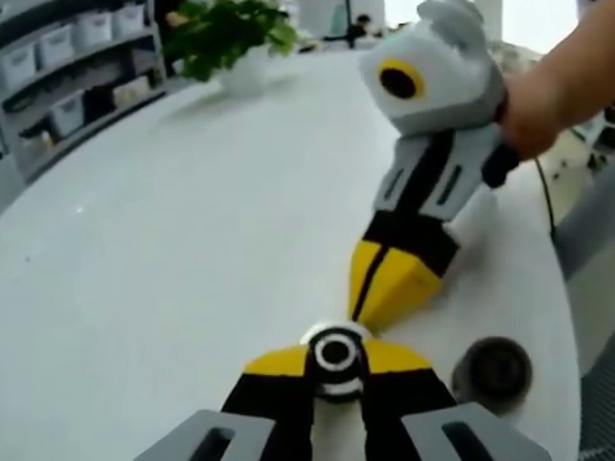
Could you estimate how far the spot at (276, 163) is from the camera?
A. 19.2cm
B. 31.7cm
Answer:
B. 31.7cm
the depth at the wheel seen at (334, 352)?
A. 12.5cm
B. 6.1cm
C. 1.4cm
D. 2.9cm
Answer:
A. 12.5cm
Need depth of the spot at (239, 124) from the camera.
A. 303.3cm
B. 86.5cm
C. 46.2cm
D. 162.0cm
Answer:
C. 46.2cm
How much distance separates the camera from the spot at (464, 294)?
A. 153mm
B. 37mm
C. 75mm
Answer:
A. 153mm
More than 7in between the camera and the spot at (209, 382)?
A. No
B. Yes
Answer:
A. No
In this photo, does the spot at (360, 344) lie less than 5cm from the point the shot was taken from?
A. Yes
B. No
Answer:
B. No
